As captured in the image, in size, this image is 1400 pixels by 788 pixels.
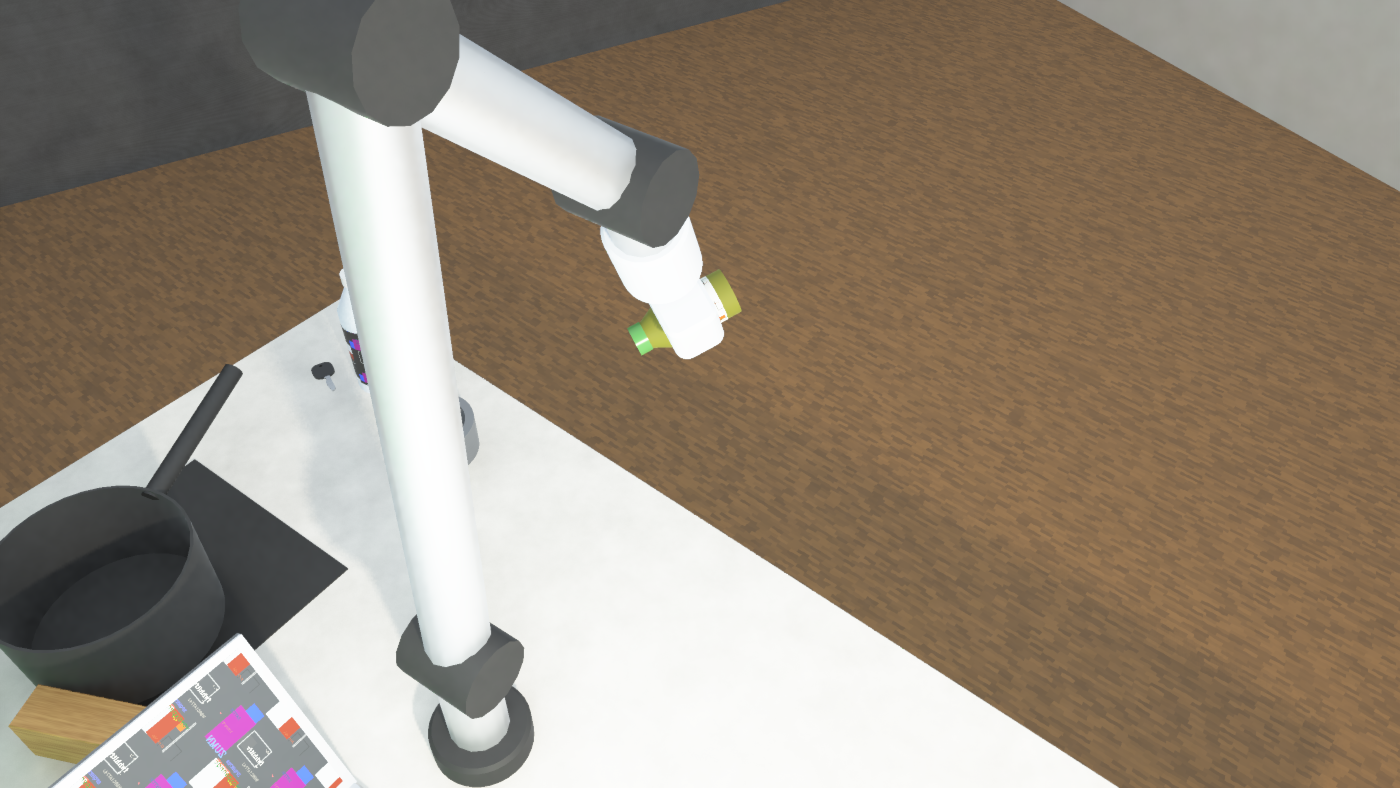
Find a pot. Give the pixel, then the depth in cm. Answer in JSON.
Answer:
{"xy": [114, 580], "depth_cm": 116.7}

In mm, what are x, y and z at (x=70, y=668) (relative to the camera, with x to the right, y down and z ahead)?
(-592, 258, 1001)

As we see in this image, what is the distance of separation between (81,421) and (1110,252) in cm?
270.1

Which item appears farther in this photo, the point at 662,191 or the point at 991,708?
the point at 991,708

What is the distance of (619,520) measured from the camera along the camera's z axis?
1.241 meters

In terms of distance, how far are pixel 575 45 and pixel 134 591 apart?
295.7 cm

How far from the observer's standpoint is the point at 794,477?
2.408m

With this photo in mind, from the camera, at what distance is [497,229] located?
9.998 ft

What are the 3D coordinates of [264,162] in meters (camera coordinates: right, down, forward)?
(-1.338, -0.711, 3.273)

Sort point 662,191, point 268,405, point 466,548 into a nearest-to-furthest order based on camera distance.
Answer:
point 662,191
point 466,548
point 268,405

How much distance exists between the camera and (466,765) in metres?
0.993

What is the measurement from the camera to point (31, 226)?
3.031 meters

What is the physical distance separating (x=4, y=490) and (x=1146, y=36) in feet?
12.404

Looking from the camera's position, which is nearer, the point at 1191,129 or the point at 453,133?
the point at 453,133

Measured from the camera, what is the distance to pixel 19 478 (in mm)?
2379

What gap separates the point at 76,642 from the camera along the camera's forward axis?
1.112 metres

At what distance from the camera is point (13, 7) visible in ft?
9.183

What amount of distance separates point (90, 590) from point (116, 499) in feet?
0.378
